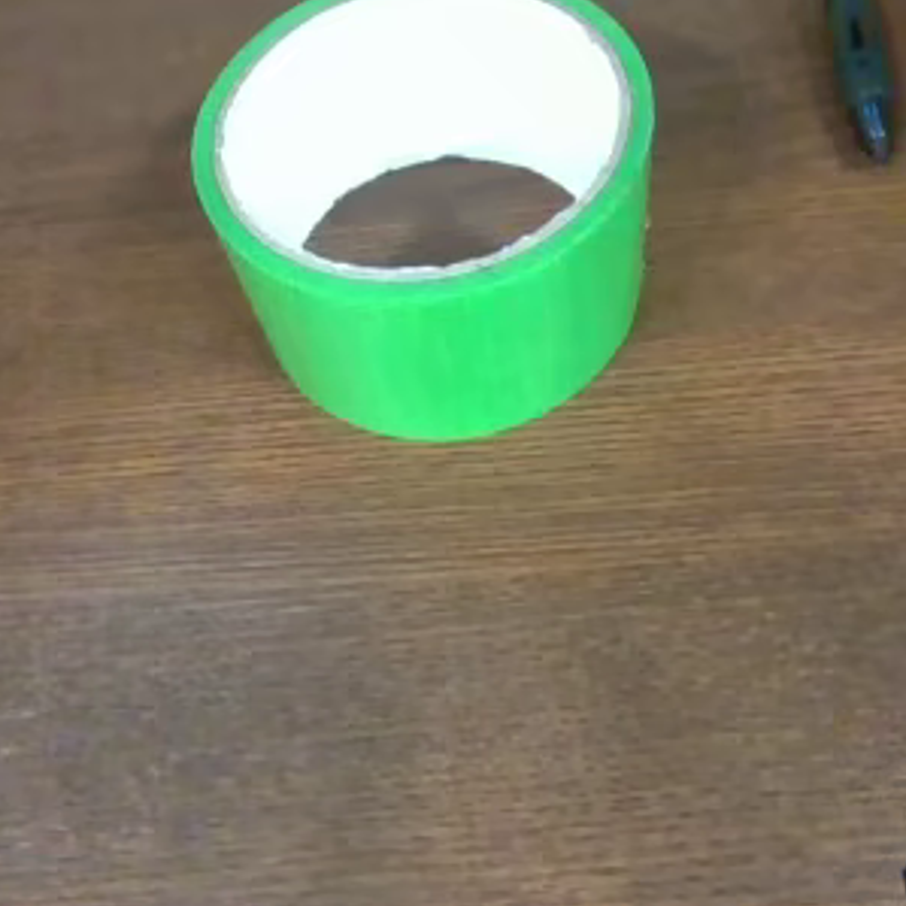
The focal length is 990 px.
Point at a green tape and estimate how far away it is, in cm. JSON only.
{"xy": [434, 65], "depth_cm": 22.3}
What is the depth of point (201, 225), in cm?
24.8
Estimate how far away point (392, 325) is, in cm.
17.6
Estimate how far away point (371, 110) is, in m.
0.229
